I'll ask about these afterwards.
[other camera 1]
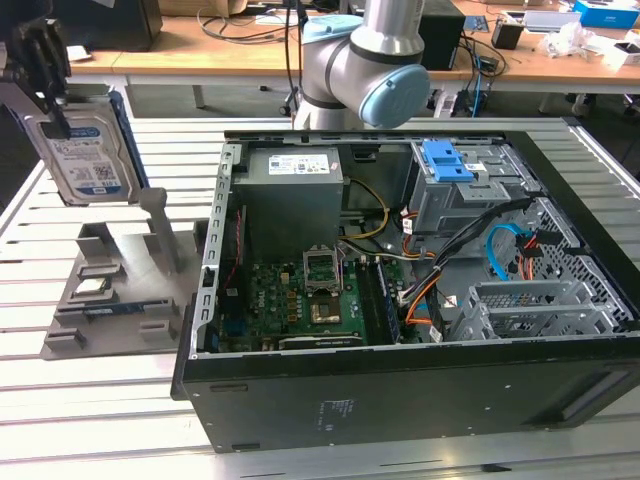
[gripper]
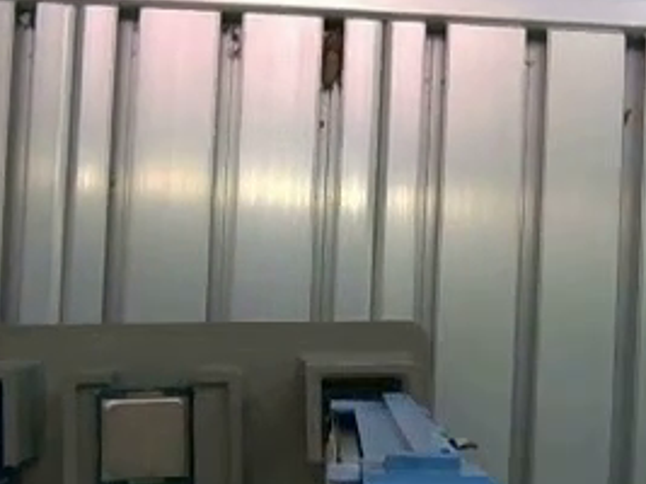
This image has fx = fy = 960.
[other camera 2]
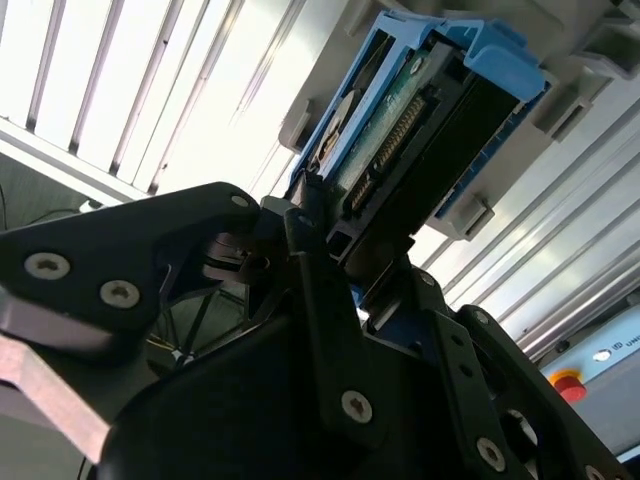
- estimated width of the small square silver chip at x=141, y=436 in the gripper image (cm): 3.2
